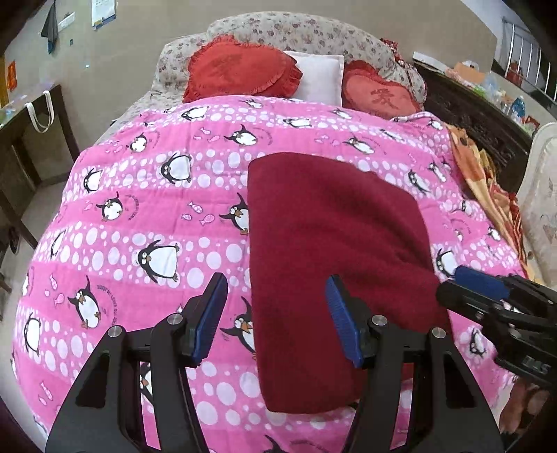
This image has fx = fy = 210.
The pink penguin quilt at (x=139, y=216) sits 23.6 centimetres from the camera.
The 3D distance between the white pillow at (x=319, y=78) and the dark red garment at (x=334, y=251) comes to 74.7 centimetres.
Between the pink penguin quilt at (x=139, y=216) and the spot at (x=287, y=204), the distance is 19.1 centimetres.
